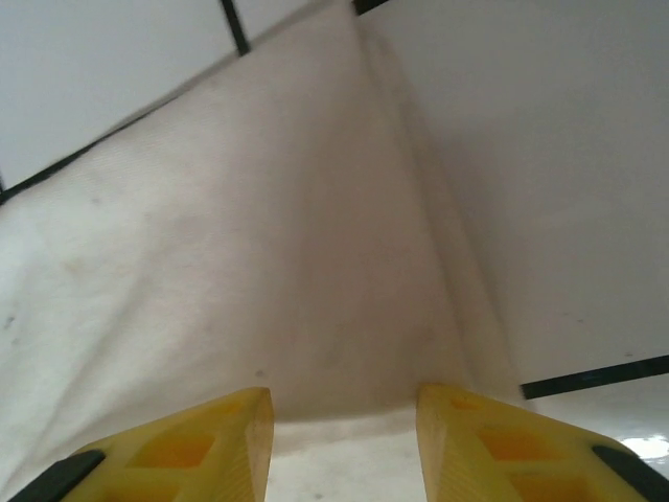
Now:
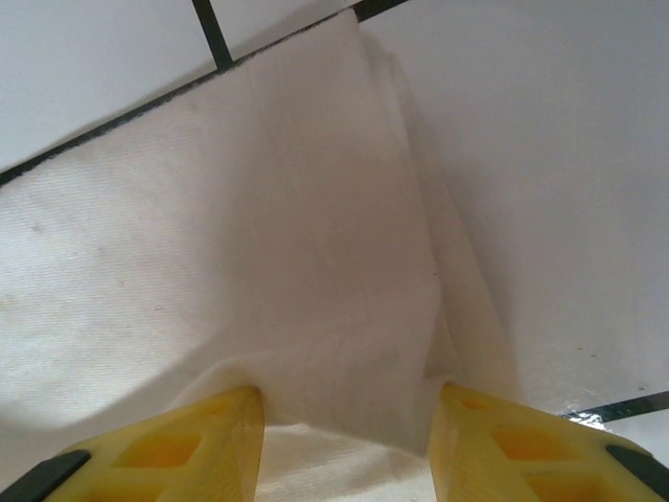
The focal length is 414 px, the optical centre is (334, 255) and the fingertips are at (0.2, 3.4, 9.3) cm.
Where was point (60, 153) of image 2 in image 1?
[110, 136]
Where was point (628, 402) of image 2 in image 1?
[618, 367]
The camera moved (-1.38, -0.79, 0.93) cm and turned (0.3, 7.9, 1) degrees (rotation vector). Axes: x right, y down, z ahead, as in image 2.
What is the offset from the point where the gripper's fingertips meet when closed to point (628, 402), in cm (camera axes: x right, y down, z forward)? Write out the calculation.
In image 1: (618, 367)
Lens distortion: small
Without the rotation = (618, 367) rotated by (-0.3, -7.9, -1) degrees = (543, 356)
Shift in x = 543 − 628 = -85 px
Pixels from centre = 543 − 334 = 209 px
Depth = (focal length × move right − pixels from centre × move ahead) ÷ shift = (414 × (-1.38) − 209 × 0.93) ÷ (-85) = (-571.32 − 194.37) ÷ (-85) = -765.69 ÷ (-85) = 9.0 cm
Right of the camera = (x − centre x) × depth ÷ focal length = (628 − 334) × 9.0 ÷ 414 = 6.4 cm
Down from the camera = (y − centre y) × depth ÷ focal length = (402 − 255) × 9.0 ÷ 414 = 3.2 cm
From the fingertips = (right, down, depth) − fingertips = (6.4, 3.2, 9.0) − (0.2, 3.4, 9.3) = (6.2, -0.2, -0.3) cm
Between the fingers? no
